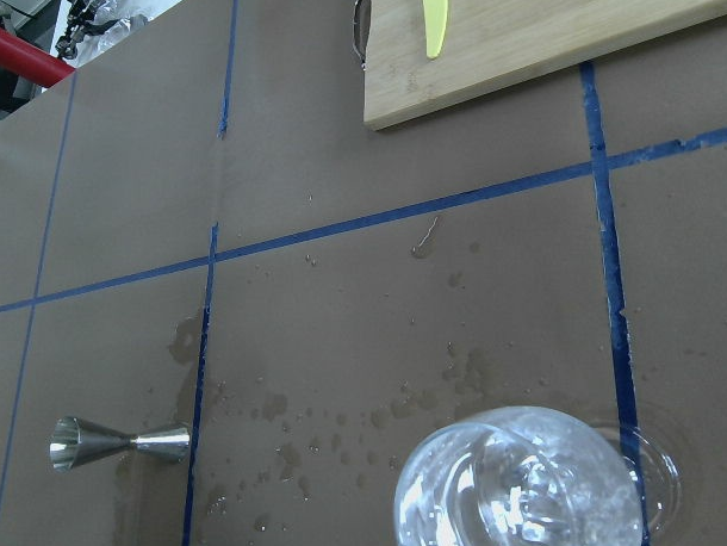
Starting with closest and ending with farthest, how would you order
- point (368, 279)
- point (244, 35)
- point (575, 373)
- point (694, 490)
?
point (694, 490) < point (575, 373) < point (368, 279) < point (244, 35)

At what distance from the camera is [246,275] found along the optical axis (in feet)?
1.850

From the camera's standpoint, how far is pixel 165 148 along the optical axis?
711 millimetres

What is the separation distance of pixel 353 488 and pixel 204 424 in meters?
0.191

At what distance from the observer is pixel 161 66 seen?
0.765m

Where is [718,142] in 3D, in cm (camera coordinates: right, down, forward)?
(21.8, -8.0, 33.9)

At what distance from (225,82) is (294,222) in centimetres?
24.0

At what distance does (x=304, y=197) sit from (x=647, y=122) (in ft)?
0.994

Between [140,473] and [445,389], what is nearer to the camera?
[445,389]

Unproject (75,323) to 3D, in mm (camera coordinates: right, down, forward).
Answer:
(-388, 68, 740)

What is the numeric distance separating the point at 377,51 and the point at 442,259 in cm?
21.1

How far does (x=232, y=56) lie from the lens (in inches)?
26.31

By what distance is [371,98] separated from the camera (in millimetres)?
495

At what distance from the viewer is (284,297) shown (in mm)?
525

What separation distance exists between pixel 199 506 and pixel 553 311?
1.241 ft

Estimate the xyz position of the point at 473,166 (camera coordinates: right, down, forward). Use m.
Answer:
(0.087, -0.085, 0.437)

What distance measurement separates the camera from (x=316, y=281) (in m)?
0.505

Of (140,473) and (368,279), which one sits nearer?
(368,279)

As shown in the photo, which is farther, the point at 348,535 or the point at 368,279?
the point at 368,279

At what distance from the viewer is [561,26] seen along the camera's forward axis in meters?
0.401

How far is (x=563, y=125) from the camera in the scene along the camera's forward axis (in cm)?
40.1

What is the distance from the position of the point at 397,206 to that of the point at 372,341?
0.116m

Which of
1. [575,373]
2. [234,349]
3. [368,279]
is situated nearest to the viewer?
[575,373]
